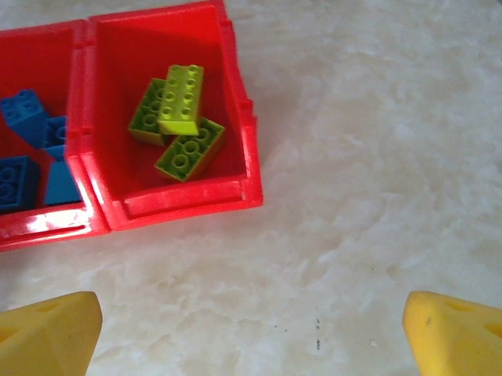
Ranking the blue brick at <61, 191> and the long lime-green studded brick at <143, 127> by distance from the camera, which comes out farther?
The more distant is the long lime-green studded brick.
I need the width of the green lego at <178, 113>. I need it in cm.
Approximately 3.1 centimeters.
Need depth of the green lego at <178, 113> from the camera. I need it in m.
The green lego at <178, 113> sits about 0.258 meters away.
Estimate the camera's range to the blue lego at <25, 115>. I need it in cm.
Approximately 26.8 centimeters.
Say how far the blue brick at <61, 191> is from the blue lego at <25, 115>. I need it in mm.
Close to 85 millimeters.
